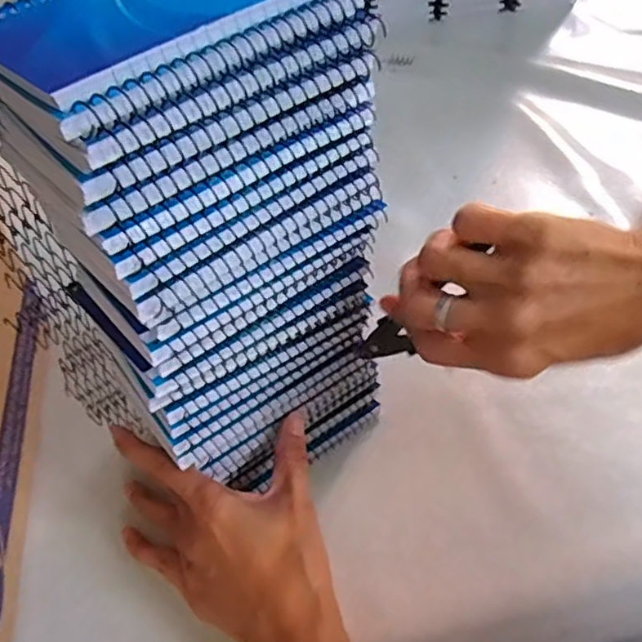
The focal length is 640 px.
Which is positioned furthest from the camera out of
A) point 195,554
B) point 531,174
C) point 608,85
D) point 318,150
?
point 608,85

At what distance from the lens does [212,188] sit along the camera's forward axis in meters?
0.242

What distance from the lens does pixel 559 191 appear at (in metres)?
0.618

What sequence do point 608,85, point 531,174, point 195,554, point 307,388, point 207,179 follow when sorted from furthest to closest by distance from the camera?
point 608,85, point 531,174, point 307,388, point 195,554, point 207,179

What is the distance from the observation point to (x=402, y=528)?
38.9 cm

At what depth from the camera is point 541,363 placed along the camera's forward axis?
0.292m

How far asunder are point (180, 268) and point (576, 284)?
16.9 cm

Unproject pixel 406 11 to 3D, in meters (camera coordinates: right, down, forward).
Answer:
(0.114, -0.414, 0.875)

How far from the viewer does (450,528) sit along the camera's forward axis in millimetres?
387

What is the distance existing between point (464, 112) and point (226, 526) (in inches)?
22.54

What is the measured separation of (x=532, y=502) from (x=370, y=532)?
0.100 meters

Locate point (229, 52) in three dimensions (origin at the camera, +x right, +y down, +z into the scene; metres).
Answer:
(-0.031, -0.091, 0.219)

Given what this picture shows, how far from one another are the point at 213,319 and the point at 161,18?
0.404ft

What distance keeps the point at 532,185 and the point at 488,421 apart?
0.961 ft

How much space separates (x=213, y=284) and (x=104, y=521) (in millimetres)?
212

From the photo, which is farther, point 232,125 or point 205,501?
point 205,501

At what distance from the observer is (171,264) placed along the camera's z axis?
24.6 cm

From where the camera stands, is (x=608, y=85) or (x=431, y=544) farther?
(x=608, y=85)

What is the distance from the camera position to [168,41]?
0.694 feet

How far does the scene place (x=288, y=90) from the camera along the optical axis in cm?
23.9

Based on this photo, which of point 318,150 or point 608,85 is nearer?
point 318,150

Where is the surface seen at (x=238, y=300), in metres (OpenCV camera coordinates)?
(-0.038, -0.009, 0.292)

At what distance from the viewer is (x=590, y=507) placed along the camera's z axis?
0.391 meters
